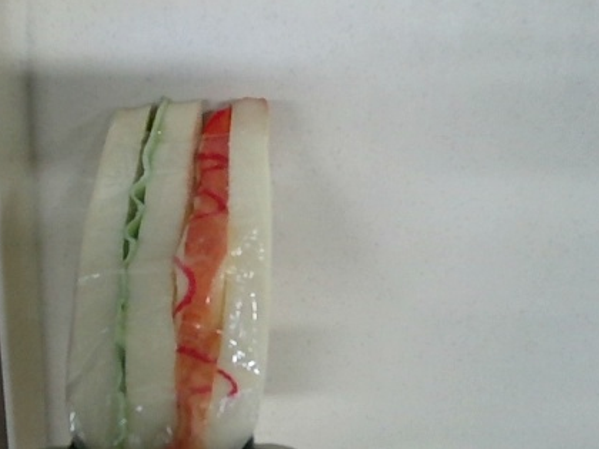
is the camera less than 3.4in away from point (226, 26)

no

What distance separates point (392, 253) from the camera, in inches? No need to be exact. Just the number.

8

Where along the depth axis is point (552, 64), counting from the camera, in inches? No need to be exact. Just the number.

7

Could you tell me how far apart the tray at (471, 143) and the sandwich at (176, 314) really are, in inches? No need to be exact. Just the number.

5

Is the tray at (471, 143) located more distant from the camera compared to point (210, 284)?

yes

Camera-to-point (487, 195) range, in inches? No need to be exact. Just the number.

8

What's the z-distance of the sandwich at (176, 314) from the camera, in inches? No need to be exact. Just the number.

5

